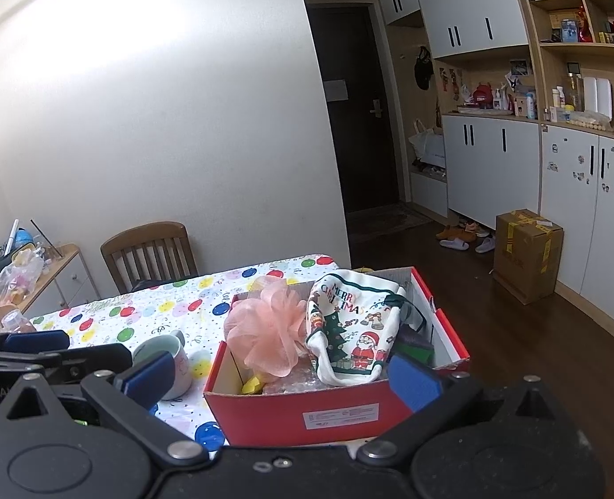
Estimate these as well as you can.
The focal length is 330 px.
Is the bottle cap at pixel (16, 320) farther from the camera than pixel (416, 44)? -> No.
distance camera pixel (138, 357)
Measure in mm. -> 424 mm.
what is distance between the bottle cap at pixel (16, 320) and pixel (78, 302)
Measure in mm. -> 914 mm.
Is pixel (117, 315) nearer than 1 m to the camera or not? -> Yes.
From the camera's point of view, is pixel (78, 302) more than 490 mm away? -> Yes.
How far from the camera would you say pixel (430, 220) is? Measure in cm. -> 279.5 cm.
